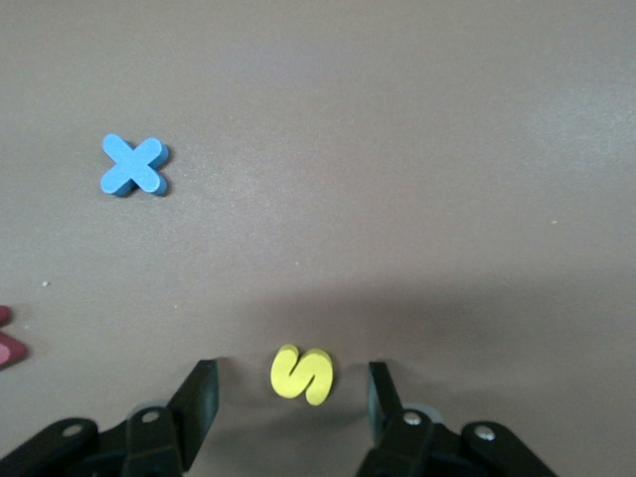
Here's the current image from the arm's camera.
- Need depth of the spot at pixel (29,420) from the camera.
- 15.9 cm
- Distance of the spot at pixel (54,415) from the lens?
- 15.9 cm
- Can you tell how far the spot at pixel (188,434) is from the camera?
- 12.2 cm
